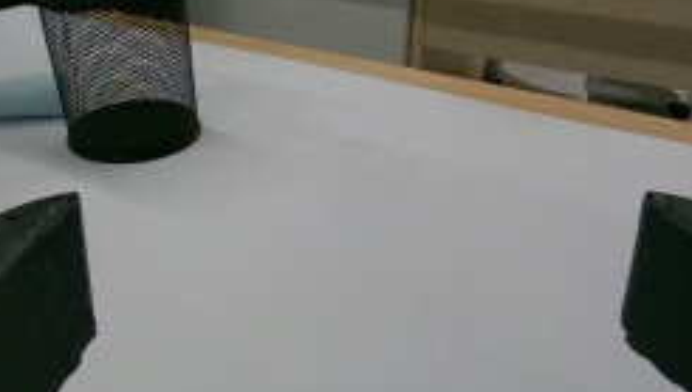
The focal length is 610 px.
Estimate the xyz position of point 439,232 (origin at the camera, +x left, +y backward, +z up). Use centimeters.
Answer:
(-4.4, -29.9, -1.7)

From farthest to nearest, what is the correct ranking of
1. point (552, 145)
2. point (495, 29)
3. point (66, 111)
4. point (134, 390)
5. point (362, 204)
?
point (495, 29), point (552, 145), point (66, 111), point (362, 204), point (134, 390)

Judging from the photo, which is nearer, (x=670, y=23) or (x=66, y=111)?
(x=66, y=111)

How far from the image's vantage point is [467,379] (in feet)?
0.720

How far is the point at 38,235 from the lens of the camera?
0.079m

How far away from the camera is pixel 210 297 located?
251 millimetres

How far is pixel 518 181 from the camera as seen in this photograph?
34.6cm

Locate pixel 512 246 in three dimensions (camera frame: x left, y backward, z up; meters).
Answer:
(-0.076, -0.290, -0.023)

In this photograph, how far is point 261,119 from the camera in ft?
1.343

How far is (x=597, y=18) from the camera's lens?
1.347 m

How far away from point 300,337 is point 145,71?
183 millimetres

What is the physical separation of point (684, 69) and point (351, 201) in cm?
123.6

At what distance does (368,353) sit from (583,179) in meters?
0.186

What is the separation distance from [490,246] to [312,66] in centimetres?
27.5

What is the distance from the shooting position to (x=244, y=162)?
1.172 ft

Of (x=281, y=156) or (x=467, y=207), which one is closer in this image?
(x=467, y=207)

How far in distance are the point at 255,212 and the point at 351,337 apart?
0.099 meters

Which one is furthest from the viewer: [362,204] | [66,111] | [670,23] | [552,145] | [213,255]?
[670,23]

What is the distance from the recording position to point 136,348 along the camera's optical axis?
22.4 cm

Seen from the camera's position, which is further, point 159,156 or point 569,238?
point 159,156

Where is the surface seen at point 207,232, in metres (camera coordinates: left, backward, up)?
(0.067, -0.292, -0.018)

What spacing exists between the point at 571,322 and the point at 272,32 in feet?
5.194

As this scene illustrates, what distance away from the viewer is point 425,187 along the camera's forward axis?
0.337 metres
